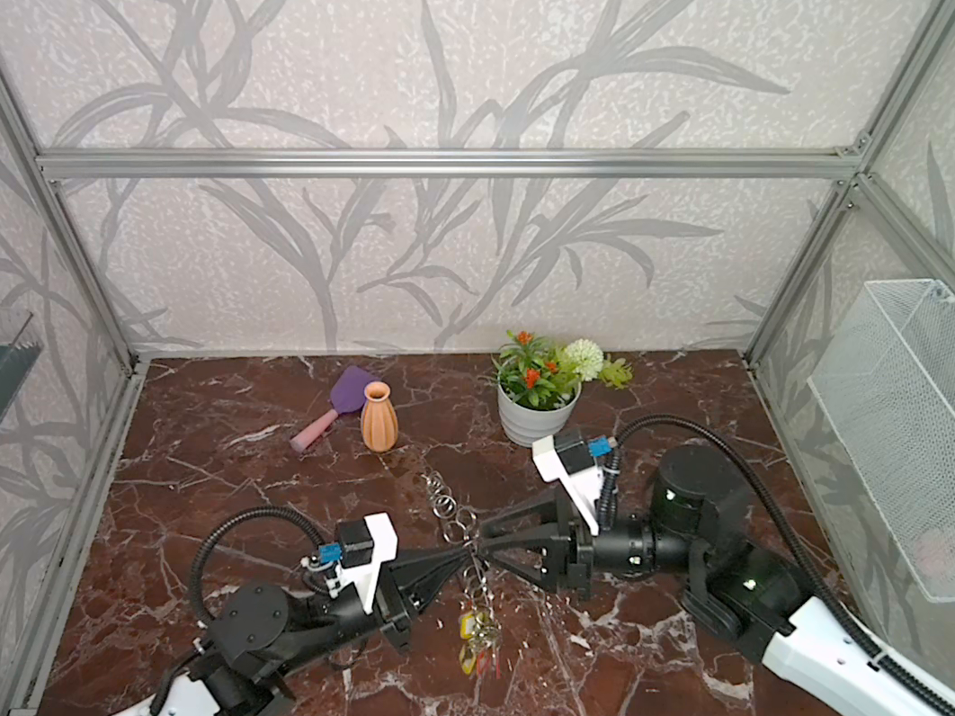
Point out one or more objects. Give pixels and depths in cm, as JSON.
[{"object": "white pot artificial plant", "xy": [538, 384], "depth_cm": 98.8}, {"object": "orange ribbed vase", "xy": [379, 425], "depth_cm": 103.4}]
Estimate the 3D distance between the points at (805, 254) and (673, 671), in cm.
70.1
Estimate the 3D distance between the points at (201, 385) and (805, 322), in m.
1.064
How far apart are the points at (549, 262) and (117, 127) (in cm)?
69.4
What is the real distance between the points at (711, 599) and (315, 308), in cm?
84.7
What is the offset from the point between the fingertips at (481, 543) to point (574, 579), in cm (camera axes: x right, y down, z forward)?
7.6, 2.2, -4.8
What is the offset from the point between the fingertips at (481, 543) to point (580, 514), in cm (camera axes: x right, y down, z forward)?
8.1, -3.5, -4.8
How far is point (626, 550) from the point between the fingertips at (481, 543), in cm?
13.0
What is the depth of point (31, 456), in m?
0.989
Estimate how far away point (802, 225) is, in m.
1.065
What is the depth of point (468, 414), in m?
1.148
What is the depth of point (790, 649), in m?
0.500
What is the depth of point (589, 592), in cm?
57.6
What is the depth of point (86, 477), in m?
1.123
